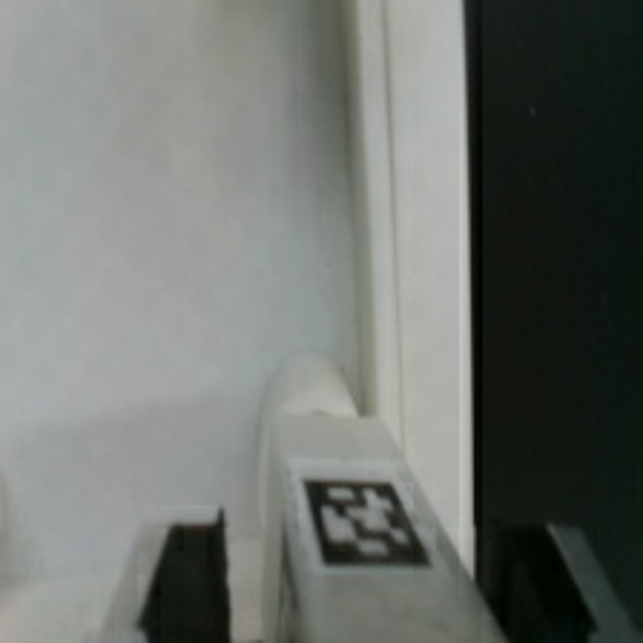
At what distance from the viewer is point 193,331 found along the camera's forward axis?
145 mm

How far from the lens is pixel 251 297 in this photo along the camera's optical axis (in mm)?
146

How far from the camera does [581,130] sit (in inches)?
6.08

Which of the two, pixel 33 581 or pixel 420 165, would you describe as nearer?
pixel 420 165

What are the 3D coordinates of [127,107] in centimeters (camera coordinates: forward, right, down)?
(13.5, -5.9, -3.5)

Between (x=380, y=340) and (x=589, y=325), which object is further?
(x=589, y=325)

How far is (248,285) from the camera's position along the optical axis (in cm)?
14.5

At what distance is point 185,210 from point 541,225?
0.119 meters

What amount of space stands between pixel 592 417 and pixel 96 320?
6.80 inches

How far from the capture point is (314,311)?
148 millimetres

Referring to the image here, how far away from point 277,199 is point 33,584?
10.8cm

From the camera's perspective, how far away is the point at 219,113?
0.138 metres

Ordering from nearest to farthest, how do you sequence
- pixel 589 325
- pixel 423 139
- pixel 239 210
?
pixel 423 139 → pixel 239 210 → pixel 589 325

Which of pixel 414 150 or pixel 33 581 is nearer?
pixel 414 150

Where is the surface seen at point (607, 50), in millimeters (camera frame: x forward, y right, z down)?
(152, 94, -50)

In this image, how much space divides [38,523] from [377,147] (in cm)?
12.7

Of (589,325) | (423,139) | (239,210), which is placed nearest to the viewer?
(423,139)

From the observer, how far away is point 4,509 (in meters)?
0.146

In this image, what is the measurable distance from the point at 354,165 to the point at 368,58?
24mm

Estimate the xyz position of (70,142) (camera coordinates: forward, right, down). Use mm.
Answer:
(135, -76, -29)

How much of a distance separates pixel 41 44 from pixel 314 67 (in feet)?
0.258

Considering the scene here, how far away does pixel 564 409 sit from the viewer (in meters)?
0.166

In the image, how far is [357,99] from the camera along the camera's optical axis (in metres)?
0.122
